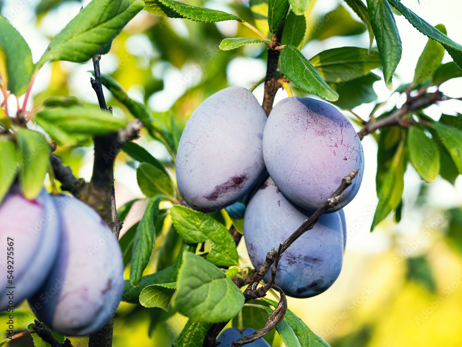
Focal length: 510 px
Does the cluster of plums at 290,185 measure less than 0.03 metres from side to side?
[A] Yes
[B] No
B
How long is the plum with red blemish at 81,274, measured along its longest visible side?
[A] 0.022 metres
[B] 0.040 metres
B
